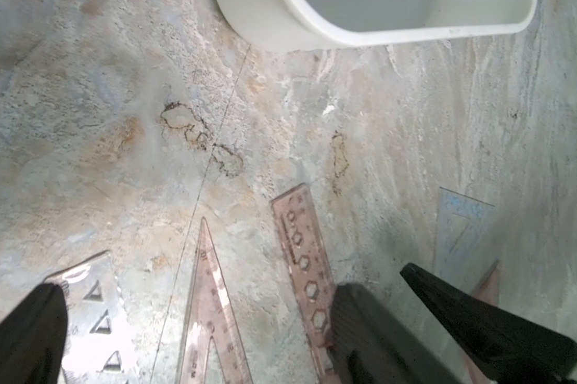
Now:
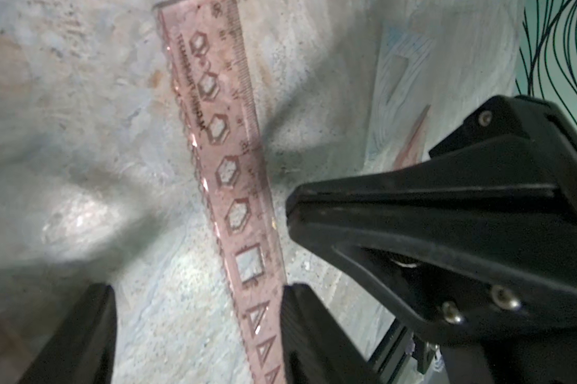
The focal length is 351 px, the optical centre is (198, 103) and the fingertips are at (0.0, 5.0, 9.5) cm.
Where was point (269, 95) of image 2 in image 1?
[357, 229]
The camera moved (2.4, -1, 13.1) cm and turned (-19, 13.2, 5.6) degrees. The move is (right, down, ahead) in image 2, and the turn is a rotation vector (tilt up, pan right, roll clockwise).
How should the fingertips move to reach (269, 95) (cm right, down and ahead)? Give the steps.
Match in image 1: (357, 229)
Lens distortion: small
Corrected for the turn = (357, 229) rotated by (19, -13.2, -5.6) degrees = (266, 93)
Disparity in x = 266 - 269 = -3 px, too small to triangulate
Depth by eye ≈ 13.6 cm
Right of the camera = (x - centre x) * depth / focal length = (269 - 198) * 13.6 / 351 = 2.8 cm
Down from the camera = (y - centre y) * depth / focal length = (95 - 103) * 13.6 / 351 = -0.3 cm
Offset = (right, down, depth) - fingertips = (2.8, -0.3, 13.6) - (0.0, 5.0, 9.5) = (2.8, -5.3, 4.1) cm
Between the fingers? no
